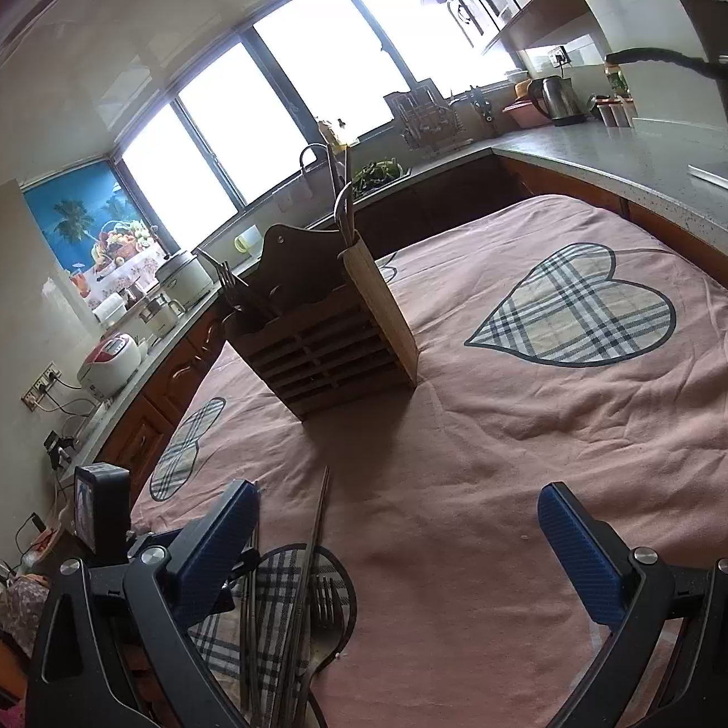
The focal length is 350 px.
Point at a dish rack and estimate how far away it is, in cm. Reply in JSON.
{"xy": [318, 325], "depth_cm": 28.7}
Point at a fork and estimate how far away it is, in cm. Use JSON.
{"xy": [327, 617], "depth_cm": 18.7}
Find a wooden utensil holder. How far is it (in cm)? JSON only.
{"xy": [343, 347], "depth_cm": 30.2}
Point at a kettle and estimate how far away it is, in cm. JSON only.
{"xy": [564, 115], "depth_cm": 92.2}
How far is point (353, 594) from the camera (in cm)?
19.3
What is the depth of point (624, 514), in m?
0.14
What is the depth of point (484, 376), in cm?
28.5
